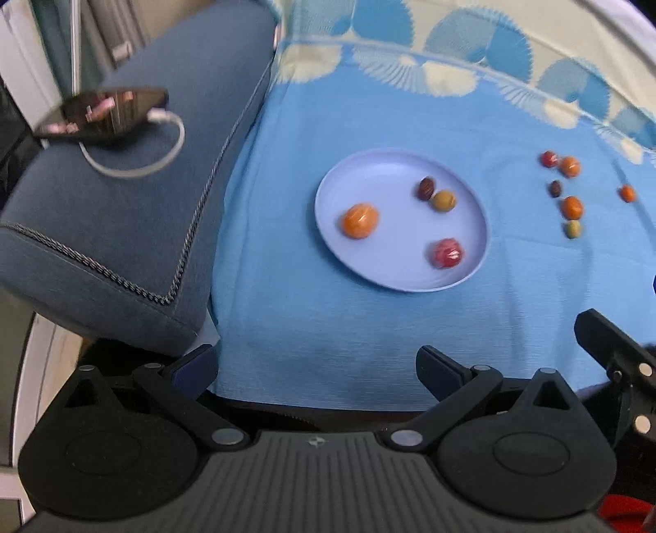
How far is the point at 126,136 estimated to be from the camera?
0.19 m

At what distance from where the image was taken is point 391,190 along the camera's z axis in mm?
351

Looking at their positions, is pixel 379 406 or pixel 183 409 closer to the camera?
pixel 183 409

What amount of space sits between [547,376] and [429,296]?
0.22 m

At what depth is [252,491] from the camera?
43 mm

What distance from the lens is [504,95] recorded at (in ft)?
1.57

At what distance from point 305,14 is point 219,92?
34.1 centimetres

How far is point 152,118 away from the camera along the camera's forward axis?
19.9cm

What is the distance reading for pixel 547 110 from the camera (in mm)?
467

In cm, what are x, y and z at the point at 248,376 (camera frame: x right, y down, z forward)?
(-6.3, 9.2, 25.7)

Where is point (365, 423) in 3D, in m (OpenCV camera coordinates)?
(0.040, 0.133, 0.244)

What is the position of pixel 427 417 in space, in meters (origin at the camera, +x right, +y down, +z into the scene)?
(0.027, 0.036, 0.067)

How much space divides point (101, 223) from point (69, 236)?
2.7 cm

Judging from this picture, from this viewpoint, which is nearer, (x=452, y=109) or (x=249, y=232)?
(x=249, y=232)

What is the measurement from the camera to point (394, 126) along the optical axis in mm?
424

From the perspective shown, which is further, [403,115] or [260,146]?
[403,115]

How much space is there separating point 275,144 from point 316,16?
34.7 centimetres

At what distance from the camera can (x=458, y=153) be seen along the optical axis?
0.40 metres

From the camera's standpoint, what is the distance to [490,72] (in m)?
0.50

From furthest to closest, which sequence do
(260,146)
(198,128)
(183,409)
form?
(260,146) > (198,128) > (183,409)

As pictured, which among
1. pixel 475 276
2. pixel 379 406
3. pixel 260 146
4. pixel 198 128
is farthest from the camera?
pixel 260 146

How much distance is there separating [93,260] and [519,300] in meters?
0.40

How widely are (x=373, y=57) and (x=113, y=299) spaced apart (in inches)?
24.75
